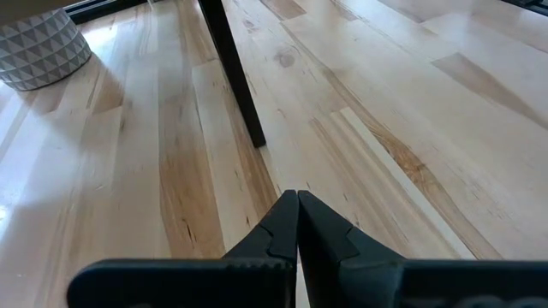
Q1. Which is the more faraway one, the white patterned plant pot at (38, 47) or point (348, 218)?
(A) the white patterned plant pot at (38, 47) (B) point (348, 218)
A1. A

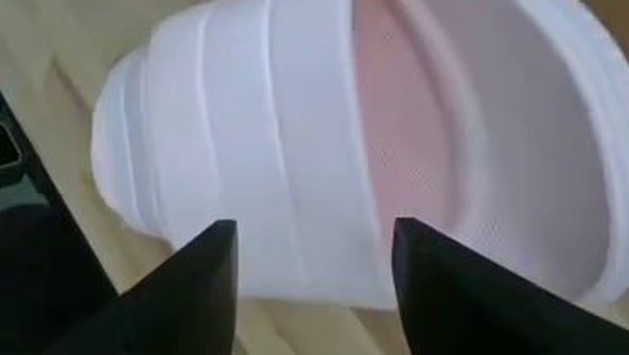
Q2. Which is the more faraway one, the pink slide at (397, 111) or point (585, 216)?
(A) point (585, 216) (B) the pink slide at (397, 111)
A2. B

